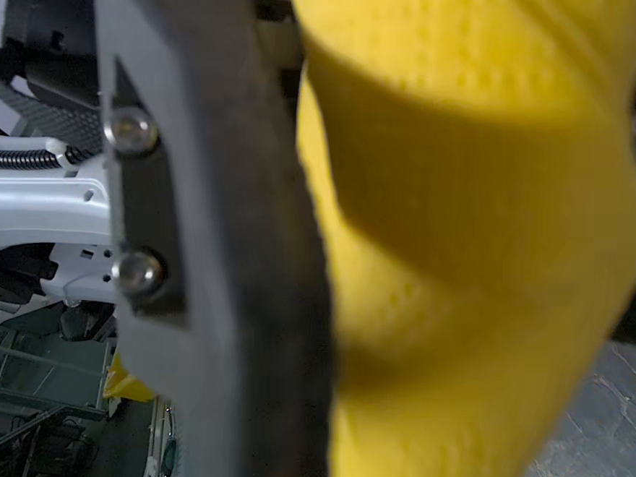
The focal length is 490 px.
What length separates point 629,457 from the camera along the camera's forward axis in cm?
32.4

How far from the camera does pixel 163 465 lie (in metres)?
0.821

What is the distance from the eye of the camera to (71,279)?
38.2 centimetres

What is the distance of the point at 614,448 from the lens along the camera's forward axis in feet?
1.093

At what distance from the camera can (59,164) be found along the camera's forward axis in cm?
29.0

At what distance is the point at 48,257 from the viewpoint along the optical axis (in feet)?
1.233

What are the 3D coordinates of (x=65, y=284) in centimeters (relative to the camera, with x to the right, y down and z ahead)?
(-18.2, 3.0, 38.3)

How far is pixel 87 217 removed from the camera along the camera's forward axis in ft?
0.916

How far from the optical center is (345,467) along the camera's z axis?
2.10 inches

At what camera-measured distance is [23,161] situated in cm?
30.0

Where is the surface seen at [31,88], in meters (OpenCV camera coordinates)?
(-0.096, -0.048, 0.175)
